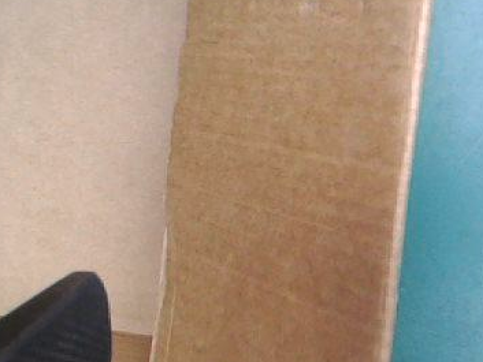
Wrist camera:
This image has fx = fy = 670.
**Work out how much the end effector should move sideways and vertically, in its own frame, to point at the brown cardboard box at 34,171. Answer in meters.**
left by 0.123 m, then down by 0.033 m

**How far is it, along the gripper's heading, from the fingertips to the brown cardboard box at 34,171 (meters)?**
about 0.149 m

